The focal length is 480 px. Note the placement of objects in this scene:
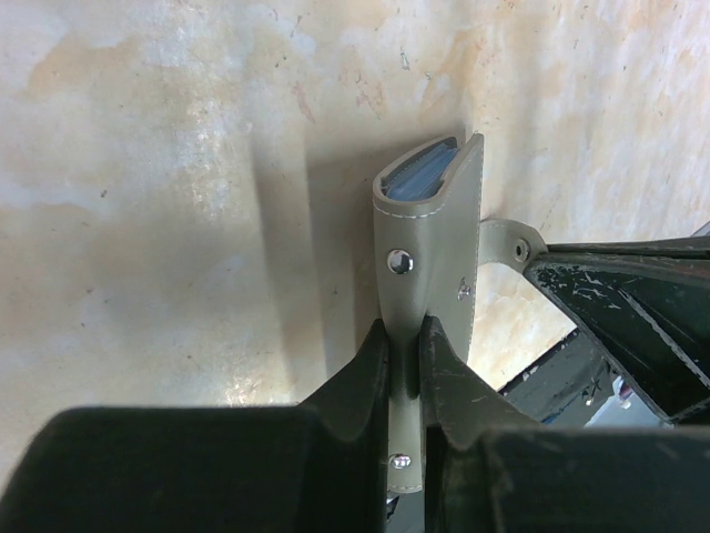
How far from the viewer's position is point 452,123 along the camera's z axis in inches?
6.68

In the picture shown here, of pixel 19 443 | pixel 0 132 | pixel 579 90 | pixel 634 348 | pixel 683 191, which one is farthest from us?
pixel 683 191

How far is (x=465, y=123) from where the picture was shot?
0.573 feet

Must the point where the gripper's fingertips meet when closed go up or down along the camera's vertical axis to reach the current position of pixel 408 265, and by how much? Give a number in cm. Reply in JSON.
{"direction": "up", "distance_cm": 1.9}

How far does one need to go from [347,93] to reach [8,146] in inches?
3.12

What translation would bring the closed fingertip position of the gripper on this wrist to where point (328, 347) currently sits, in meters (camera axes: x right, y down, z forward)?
(-0.025, 0.008, 0.018)

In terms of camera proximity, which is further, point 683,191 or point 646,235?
point 683,191

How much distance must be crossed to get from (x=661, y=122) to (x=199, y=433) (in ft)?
1.21

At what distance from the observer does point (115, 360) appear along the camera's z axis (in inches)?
4.74

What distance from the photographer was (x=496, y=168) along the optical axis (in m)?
0.20

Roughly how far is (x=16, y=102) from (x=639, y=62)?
287 mm

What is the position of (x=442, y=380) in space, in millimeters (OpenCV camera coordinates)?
(17, 23, 94)

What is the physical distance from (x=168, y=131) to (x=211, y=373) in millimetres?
66

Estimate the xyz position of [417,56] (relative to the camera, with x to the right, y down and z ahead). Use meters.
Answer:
(0.020, -0.066, 0.149)

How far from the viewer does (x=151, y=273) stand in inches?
4.69

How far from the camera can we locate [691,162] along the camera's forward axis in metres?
0.38

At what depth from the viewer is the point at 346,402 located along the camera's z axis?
0.278 feet

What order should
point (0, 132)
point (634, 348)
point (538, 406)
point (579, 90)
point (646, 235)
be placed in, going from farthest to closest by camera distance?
1. point (646, 235)
2. point (538, 406)
3. point (579, 90)
4. point (634, 348)
5. point (0, 132)

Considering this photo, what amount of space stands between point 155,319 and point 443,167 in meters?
0.09

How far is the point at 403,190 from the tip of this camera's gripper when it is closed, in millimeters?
46

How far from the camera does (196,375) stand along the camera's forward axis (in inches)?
5.37

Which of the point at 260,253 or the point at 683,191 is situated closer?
the point at 260,253

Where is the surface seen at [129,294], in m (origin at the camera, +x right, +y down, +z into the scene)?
(-0.052, 0.007, 0.118)

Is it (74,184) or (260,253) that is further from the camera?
(260,253)

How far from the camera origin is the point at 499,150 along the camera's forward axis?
19.3cm

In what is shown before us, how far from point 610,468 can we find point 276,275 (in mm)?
120

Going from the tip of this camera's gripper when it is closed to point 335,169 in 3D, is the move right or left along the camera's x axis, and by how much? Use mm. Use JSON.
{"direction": "left", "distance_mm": 22}
